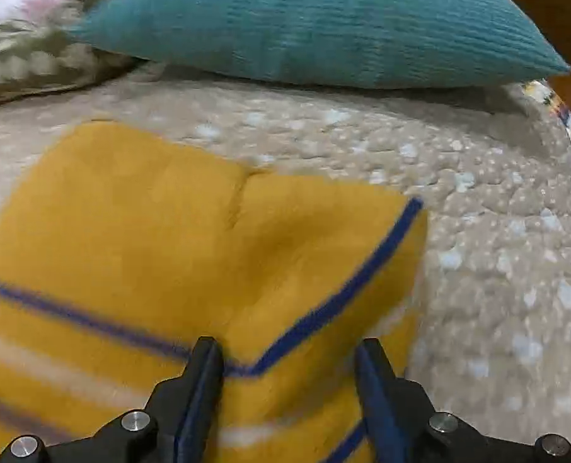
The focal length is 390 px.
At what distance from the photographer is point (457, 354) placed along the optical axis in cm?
15.5

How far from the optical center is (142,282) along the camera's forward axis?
127mm

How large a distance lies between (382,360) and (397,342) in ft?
0.10

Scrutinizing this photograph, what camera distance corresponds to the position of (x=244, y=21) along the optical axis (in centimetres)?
27.4

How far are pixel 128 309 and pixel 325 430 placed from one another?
0.07 meters

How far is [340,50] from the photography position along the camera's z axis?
271mm

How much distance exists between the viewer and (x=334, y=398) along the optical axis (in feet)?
0.35

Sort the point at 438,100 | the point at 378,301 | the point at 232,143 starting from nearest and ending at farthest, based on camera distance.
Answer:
the point at 378,301 → the point at 232,143 → the point at 438,100

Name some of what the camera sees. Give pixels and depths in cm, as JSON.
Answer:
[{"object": "garment", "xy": [179, 254], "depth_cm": 13.3}]

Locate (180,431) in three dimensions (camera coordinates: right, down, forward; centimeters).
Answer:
(-2.3, 4.4, 7.5)

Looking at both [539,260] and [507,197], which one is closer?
[539,260]

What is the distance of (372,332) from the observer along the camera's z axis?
12.5 centimetres

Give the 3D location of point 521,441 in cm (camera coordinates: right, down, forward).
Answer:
(9.8, 8.6, 12.2)

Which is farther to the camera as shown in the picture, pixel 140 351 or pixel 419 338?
pixel 419 338

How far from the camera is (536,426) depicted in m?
0.12

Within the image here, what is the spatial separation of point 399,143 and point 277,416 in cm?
19.1

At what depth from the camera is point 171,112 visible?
1.020ft

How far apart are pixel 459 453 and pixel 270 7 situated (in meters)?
0.30
